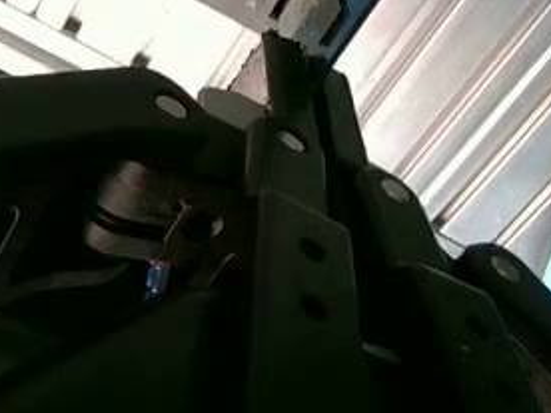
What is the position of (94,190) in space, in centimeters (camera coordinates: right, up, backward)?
(-2.6, 0.2, -11.1)

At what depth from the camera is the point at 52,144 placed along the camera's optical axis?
0.321 feet

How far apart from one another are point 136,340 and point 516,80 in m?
0.379

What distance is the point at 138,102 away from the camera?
11.4 centimetres

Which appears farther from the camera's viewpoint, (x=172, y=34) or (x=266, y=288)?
(x=172, y=34)

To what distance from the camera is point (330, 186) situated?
0.135 metres

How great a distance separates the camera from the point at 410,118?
43.5 cm

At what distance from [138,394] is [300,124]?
0.229 ft

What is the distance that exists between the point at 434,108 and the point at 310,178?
32.4 cm

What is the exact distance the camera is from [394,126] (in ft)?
1.436

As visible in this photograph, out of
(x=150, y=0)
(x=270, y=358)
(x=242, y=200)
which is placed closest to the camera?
(x=270, y=358)

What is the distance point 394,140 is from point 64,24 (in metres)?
0.189

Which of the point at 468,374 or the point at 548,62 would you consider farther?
the point at 548,62

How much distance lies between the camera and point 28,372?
0.072 m

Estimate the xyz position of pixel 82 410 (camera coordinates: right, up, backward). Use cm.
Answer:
(-1.7, -1.8, -7.1)

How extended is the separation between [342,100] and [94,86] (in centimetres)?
5.9

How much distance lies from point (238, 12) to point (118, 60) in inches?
2.78

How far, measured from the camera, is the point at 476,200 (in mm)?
467

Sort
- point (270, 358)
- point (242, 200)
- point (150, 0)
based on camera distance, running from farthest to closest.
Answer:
point (150, 0), point (242, 200), point (270, 358)

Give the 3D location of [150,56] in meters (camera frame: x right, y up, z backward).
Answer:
(-0.066, 0.079, -0.413)

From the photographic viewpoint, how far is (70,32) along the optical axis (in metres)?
0.406

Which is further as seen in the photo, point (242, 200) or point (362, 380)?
point (242, 200)

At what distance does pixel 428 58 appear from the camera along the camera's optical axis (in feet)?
1.358
